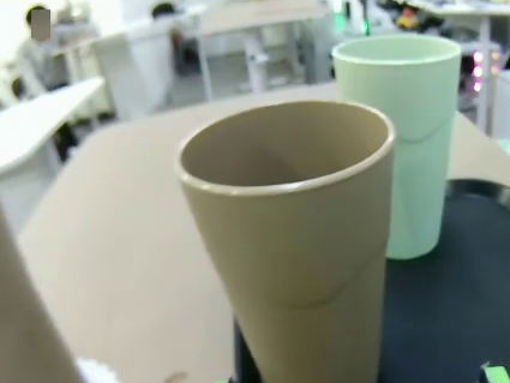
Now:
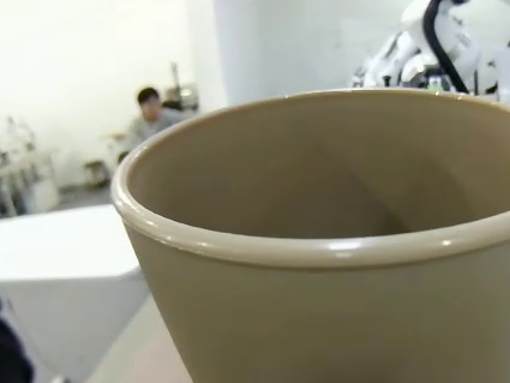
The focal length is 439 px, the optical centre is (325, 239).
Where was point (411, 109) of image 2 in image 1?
moved
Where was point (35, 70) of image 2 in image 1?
out of view
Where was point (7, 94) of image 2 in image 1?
out of view
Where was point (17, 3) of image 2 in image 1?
out of view
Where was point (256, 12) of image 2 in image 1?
out of view
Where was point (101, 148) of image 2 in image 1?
out of view
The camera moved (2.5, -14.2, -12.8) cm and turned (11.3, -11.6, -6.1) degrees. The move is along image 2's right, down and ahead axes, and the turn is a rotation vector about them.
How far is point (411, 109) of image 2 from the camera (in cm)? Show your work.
Same point in image 1: it moved, so can't triangulate
Estimated depth ≈ 11.3 cm
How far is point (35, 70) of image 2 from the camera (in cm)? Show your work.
Same point in image 1: out of view, so can't triangulate
Estimated depth ≈ 403.8 cm
